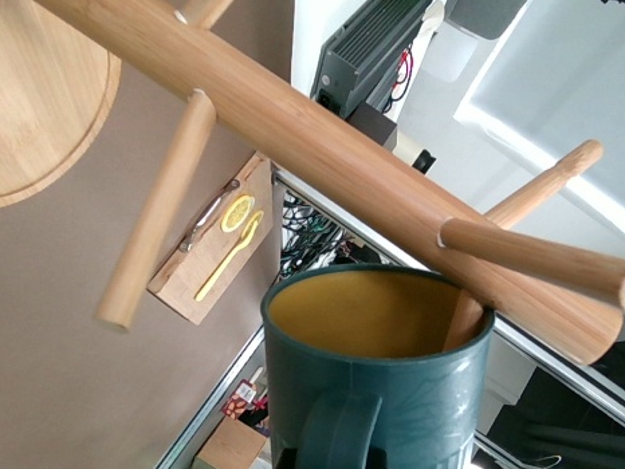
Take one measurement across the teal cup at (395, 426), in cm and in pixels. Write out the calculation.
True size ~ 6.9 cm
Edges: (272, 436), (475, 421)
Size in pixels = sqrt((475 - 272)**2 + (436 - 421)**2) = 204 px
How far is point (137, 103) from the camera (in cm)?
38.6
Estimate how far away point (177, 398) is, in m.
1.384
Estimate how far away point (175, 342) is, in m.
0.972
